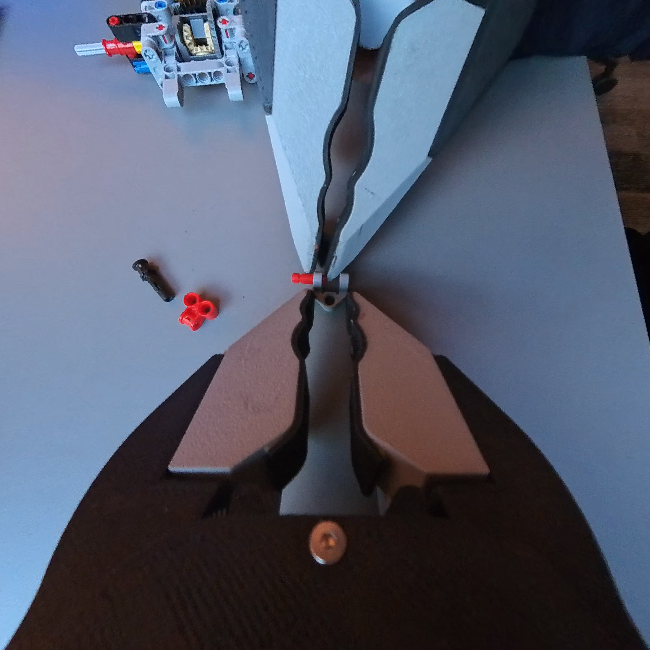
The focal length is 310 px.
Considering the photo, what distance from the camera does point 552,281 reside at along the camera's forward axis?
155 mm

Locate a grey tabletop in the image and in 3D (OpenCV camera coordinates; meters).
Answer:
[79,194], at (-0.130, -0.070, 0.170)

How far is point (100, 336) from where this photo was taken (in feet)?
0.498

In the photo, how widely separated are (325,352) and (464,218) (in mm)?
103

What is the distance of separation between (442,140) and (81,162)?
188 millimetres

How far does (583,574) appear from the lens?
0.049 meters

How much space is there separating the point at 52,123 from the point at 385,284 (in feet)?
0.684

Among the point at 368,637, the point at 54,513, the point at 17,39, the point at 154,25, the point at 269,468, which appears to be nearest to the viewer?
the point at 368,637

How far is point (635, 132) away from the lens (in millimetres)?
1000

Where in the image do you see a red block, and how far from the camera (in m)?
(196, 310), 0.148 m

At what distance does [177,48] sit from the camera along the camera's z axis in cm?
17.1

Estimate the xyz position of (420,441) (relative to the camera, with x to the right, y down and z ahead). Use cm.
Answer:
(2.2, 2.6, 7.0)

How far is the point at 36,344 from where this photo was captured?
15.1 centimetres

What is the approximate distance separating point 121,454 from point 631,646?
9.1cm

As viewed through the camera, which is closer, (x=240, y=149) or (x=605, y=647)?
(x=605, y=647)

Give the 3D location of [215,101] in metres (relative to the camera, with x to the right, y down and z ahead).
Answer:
(-0.063, -0.131, 0.183)

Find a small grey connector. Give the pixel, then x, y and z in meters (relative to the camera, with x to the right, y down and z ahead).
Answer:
[331, 295], at (0.004, -0.014, 0.149)

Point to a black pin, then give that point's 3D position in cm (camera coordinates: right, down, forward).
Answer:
(153, 279), at (-8.2, -2.2, 15.2)

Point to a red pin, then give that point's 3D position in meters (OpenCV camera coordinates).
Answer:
(301, 277), at (-0.010, -0.022, 0.143)

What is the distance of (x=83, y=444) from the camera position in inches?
5.54

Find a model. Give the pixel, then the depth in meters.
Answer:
(193, 33), 0.173 meters

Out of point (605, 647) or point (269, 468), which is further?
point (269, 468)

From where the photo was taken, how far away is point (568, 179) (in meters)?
0.168
